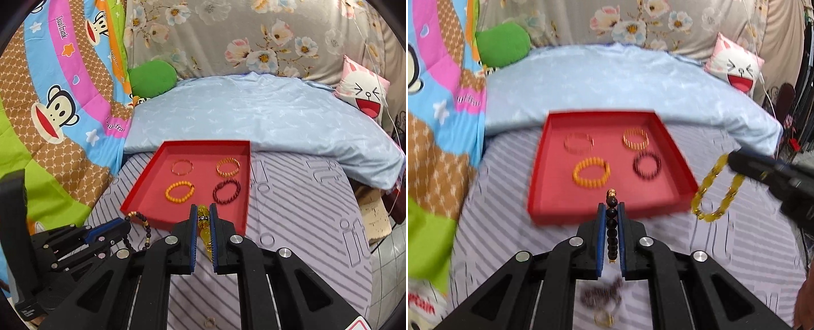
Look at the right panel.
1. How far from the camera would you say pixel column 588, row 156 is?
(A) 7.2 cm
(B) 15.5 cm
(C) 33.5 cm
C
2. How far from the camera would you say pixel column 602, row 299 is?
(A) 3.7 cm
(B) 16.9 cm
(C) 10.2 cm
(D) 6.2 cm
B
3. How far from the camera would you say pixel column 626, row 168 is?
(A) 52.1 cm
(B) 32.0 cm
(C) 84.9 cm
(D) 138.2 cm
B
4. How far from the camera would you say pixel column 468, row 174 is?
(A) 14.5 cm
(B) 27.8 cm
B
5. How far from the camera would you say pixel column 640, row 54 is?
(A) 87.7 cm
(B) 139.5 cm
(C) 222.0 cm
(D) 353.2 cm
A
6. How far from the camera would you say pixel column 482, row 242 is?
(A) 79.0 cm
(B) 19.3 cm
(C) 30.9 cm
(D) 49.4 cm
B
